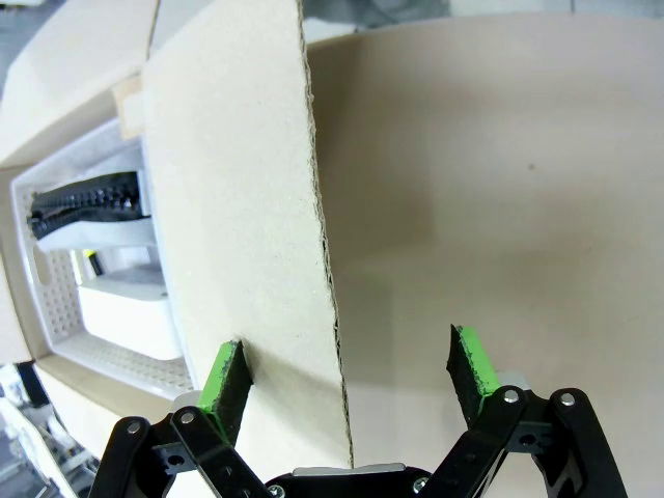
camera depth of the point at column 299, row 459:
6 in
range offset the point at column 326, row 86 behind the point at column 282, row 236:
5 in
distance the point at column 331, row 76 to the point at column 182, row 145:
5 in
